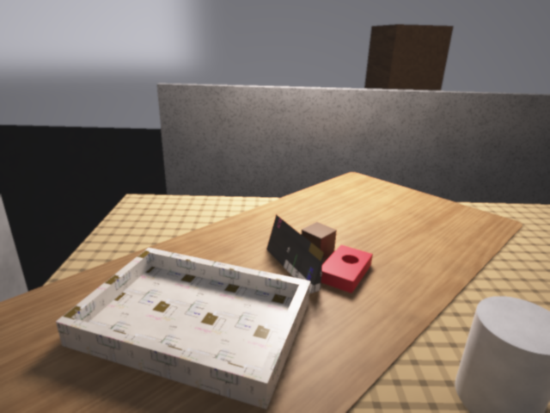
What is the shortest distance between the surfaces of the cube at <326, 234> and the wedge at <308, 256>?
0.025 m
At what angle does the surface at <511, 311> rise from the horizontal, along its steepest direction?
0 degrees
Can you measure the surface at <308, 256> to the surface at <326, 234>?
0.062 m
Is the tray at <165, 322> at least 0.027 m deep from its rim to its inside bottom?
no
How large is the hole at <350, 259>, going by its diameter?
0.021 m
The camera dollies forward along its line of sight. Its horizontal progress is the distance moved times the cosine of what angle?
24 degrees
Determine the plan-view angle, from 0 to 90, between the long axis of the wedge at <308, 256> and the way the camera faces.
29 degrees
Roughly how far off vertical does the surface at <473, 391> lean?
0 degrees
